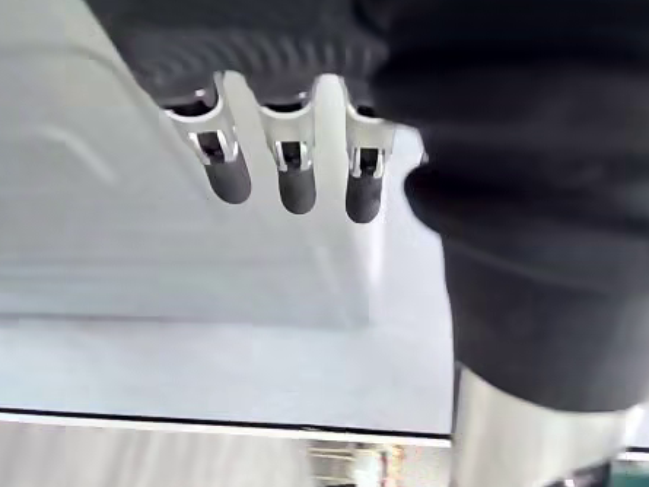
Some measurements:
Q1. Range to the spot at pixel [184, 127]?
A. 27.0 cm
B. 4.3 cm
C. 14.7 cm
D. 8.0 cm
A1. C.

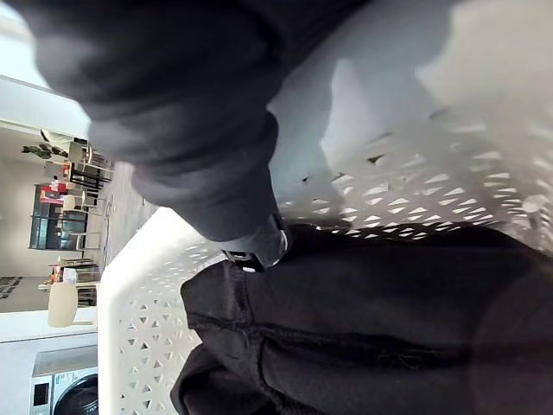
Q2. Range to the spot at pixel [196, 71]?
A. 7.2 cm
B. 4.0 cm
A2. B.

